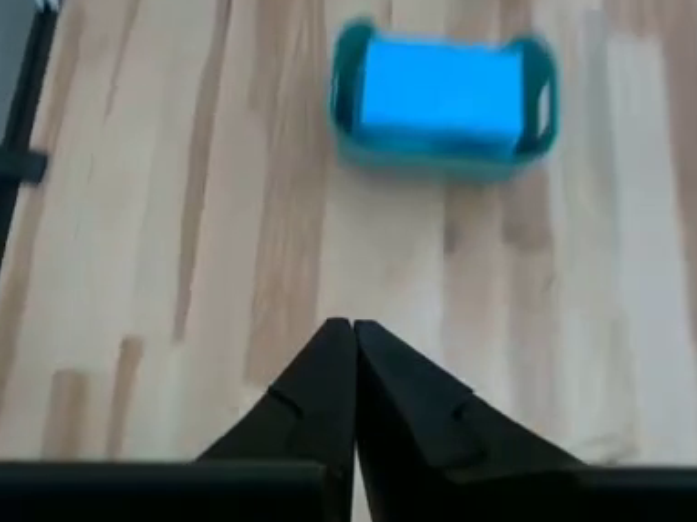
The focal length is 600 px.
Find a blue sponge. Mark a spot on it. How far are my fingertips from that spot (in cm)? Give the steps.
Where the fingertips would meet: pixel (355, 344), depth: about 10.9 cm
Blue sponge: pixel (440, 95), depth: about 38.8 cm
Forward = object depth - fingertip depth = 38.8 - 10.9 = 27.9 cm
Right of the fingertips: about 8.3 cm
Down from the fingertips: about -11.5 cm
Total distance = sqrt(forward^2 + right^2 + down^2) = sqrt(27.9^2 + 8.3^2 + (-11.5)^2) = 31.3 cm
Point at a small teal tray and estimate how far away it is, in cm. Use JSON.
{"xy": [449, 159], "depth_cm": 39.7}
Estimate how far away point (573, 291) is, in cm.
42.3
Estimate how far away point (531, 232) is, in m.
0.43
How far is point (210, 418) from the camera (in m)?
0.40
